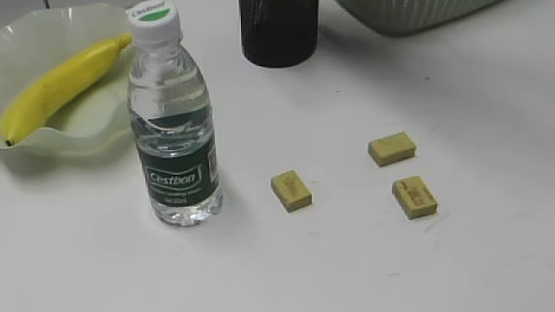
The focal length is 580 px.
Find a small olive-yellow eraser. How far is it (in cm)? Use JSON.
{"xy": [394, 148], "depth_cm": 47.9}
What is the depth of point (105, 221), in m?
0.48
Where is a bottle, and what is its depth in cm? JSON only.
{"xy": [168, 97], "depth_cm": 37.9}
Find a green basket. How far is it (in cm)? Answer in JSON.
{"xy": [399, 2], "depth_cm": 56.0}
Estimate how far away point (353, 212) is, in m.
0.45
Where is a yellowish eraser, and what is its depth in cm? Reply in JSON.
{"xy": [289, 188], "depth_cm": 46.4}
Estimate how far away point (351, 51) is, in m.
0.59
